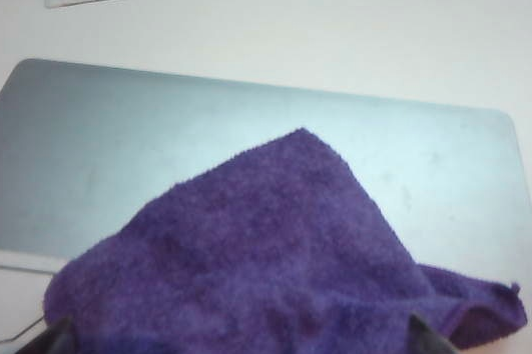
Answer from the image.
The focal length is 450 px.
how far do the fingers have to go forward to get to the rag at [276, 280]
~6.9 cm
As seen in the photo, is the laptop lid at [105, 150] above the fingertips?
yes
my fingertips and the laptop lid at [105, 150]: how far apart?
~20.2 cm
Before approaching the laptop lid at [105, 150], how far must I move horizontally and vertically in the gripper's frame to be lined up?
left 9.8 cm / down 5.1 cm
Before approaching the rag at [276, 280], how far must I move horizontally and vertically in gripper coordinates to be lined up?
right 0.5 cm / down 5.4 cm
